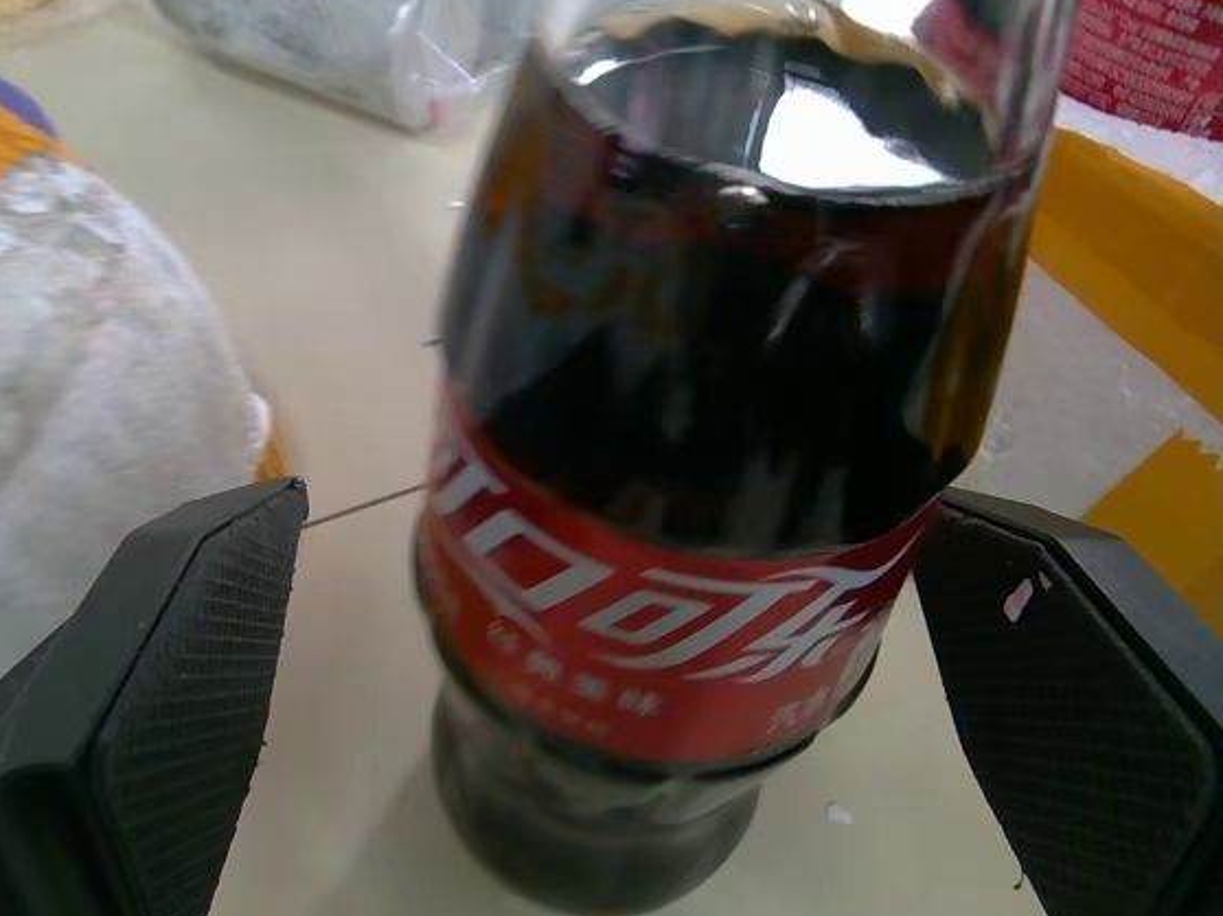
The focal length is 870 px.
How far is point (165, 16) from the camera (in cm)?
31.4
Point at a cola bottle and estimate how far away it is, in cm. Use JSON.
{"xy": [684, 520], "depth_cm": 7.0}
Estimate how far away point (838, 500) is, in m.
0.07
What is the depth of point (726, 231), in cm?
6.0
